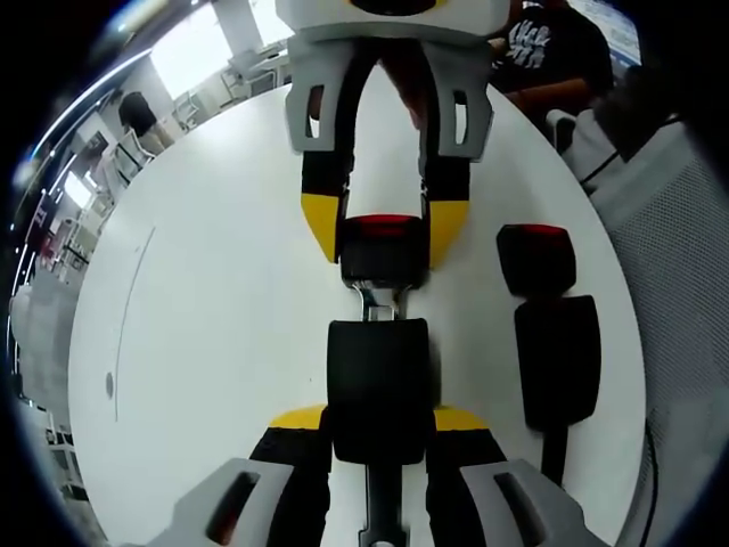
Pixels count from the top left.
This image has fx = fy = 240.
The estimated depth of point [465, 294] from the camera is 0.145 meters.
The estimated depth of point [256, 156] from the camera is 0.243 meters.
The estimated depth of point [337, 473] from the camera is 0.113 meters.
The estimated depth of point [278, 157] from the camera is 0.232 meters.
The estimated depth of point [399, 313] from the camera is 0.145 meters.
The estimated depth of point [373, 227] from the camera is 0.137 meters.
